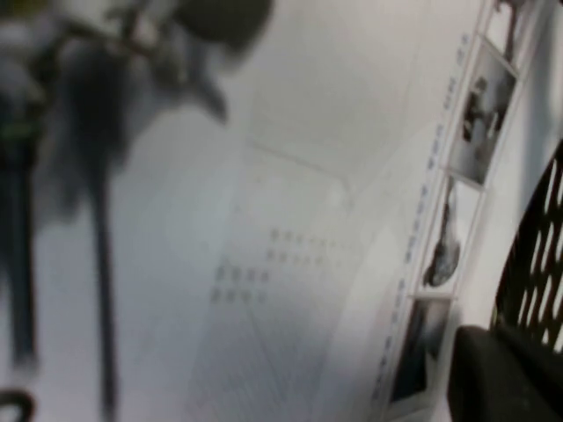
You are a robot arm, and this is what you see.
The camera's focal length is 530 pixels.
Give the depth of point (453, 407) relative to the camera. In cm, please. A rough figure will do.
12 cm
